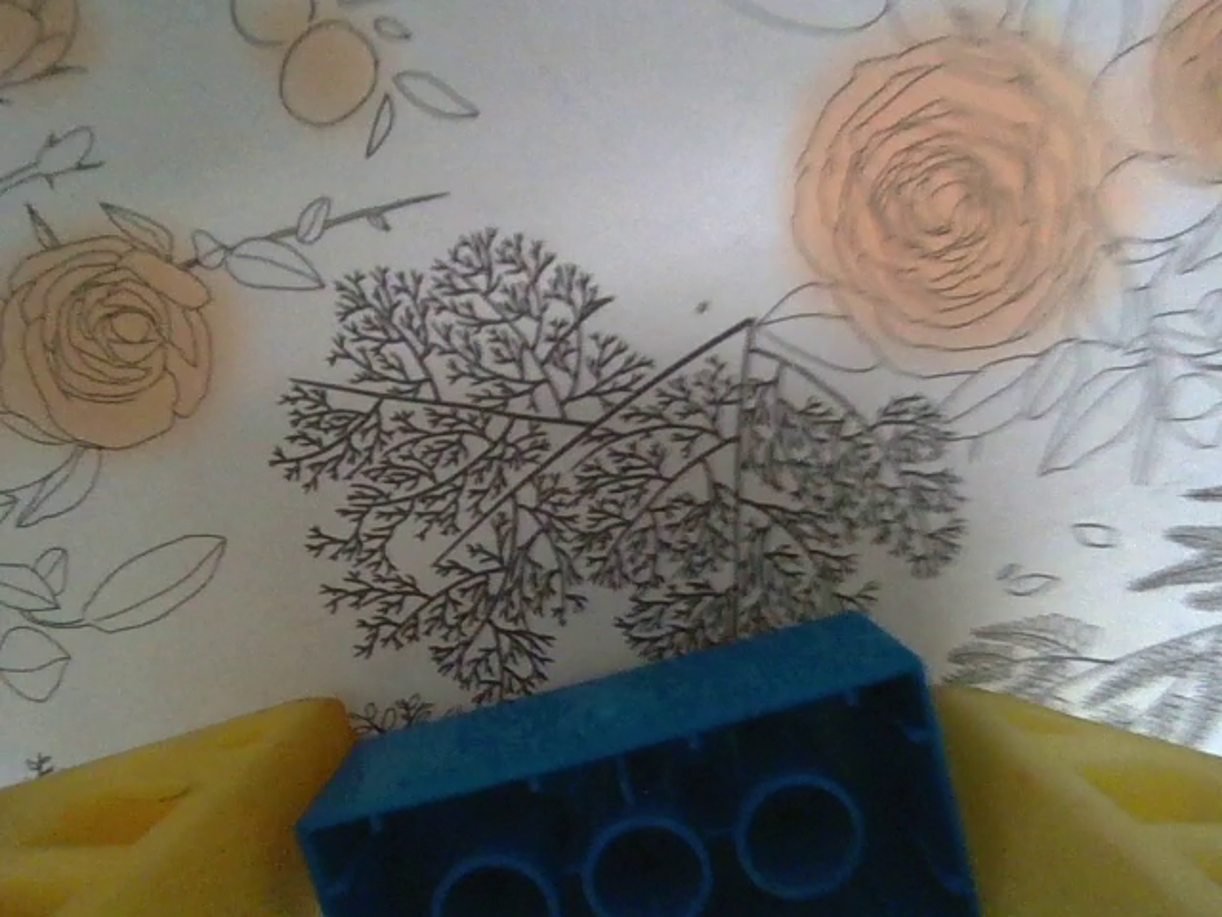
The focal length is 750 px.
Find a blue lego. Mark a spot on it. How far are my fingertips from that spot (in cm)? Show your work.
Where the fingertips would meet: pixel (631, 731), depth ≈ 9.4 cm
Blue lego: pixel (760, 774), depth ≈ 7.5 cm
Ahead = object depth - fingertip depth = 7.5 - 9.4 = -1.9 cm
Right of the fingertips ≈ 1.3 cm
Down from the fingertips ≈ -0.2 cm
Straight-line distance = √(ahead² + right² + down²) = √((-1.9)² + 1.3² + (-0.2)²) = 2.3 cm
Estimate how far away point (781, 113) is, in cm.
9.1
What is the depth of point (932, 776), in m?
0.074
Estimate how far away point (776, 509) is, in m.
0.094
